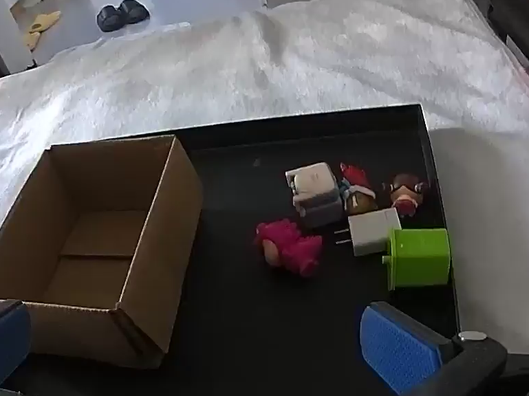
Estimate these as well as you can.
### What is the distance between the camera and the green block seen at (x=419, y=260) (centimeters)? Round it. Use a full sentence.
In camera coordinates, the green block seen at (x=419, y=260) has a depth of 35 cm.

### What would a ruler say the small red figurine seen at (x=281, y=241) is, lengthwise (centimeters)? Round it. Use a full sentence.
End to end, the small red figurine seen at (x=281, y=241) spans about 6 cm.

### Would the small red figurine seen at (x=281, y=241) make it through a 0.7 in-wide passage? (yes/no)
No.

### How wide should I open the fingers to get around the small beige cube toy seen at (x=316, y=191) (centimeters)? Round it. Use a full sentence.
For the small beige cube toy seen at (x=316, y=191), the width is 4 cm.

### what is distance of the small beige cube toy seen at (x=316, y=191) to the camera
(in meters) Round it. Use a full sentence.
The small beige cube toy seen at (x=316, y=191) sits 0.43 m from the camera.

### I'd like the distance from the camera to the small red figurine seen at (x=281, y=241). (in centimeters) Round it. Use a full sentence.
Relative to the camera, the small red figurine seen at (x=281, y=241) sits at a depth of 42 cm.

